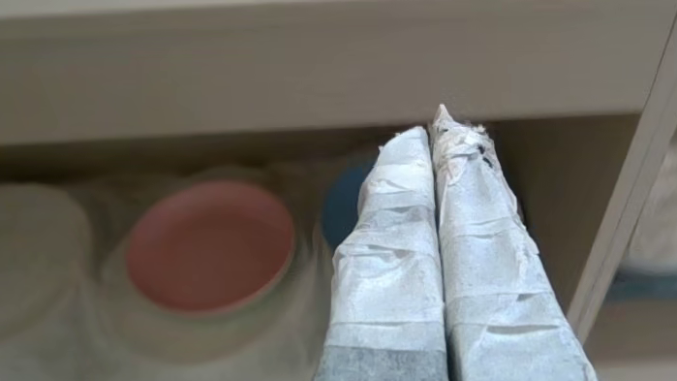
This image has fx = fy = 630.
**Find the distance between the point at (270,296) and the camera.**
70 cm

**what depth is the point at (481,34) at**
36 cm

**What's the front-to-back distance from the point at (349,13) to the point at (46,295), relative to the camera?**
40 cm

